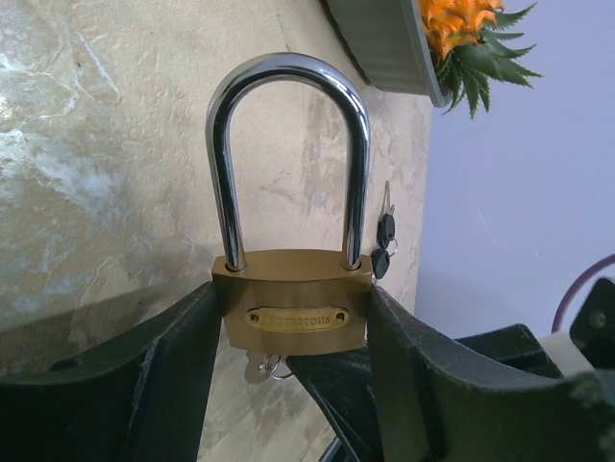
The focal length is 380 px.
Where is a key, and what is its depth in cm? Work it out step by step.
Position in the image: (385, 235)
Edge pixels: (385, 182), (385, 247)
Apparent size = 247 - 182 = 65 px
Actual size: about 7.0 cm
Distance = focal length * actual size / apparent size = 380 * 7.0 / 65 = 40.9 cm
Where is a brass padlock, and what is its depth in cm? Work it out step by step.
Position in the image: (298, 300)
Edge pixels: (217, 205), (364, 203)
Apparent size = sqrt((364 - 217)^2 + (205 - 203)^2) = 147 px
Actual size: about 4.6 cm
Distance = focal length * actual size / apparent size = 380 * 4.6 / 147 = 11.9 cm
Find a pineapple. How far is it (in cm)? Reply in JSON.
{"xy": [464, 29], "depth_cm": 23.8}
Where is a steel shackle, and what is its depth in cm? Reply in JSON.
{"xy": [276, 66], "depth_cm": 9.1}
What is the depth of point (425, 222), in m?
0.63
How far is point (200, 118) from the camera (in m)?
0.16
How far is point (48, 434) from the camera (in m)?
0.05
